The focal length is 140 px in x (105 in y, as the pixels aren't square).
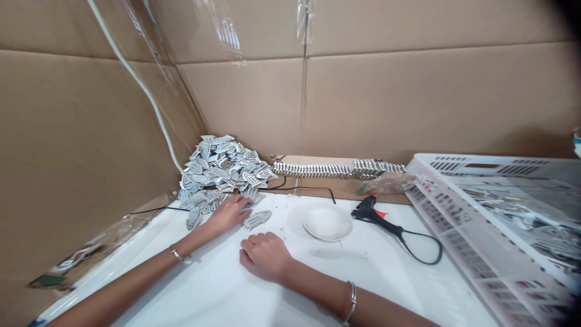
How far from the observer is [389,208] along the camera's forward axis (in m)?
0.415

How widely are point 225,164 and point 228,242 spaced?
0.968ft

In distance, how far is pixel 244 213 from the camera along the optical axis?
38.3cm

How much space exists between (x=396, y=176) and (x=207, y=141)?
592mm

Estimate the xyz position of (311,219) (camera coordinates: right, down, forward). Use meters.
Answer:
(0.066, 0.184, 0.349)

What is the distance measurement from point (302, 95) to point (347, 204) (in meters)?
0.430

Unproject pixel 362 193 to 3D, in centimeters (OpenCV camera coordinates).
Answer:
(24.0, 12.5, 43.8)

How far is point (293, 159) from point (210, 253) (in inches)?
19.80

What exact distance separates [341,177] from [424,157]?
24.6 centimetres

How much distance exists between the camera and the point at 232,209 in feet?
1.114

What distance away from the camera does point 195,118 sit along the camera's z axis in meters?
0.481

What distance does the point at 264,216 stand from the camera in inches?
14.96

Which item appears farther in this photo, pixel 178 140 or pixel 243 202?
pixel 178 140

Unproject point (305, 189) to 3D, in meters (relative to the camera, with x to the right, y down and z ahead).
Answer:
(0.072, 0.123, 0.482)

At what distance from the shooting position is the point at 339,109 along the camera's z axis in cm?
40.4

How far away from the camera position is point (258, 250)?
0.908 ft

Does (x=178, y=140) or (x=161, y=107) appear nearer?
(x=161, y=107)

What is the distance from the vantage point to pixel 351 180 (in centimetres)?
52.0

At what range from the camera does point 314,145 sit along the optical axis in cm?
50.5

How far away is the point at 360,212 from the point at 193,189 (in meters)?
0.516
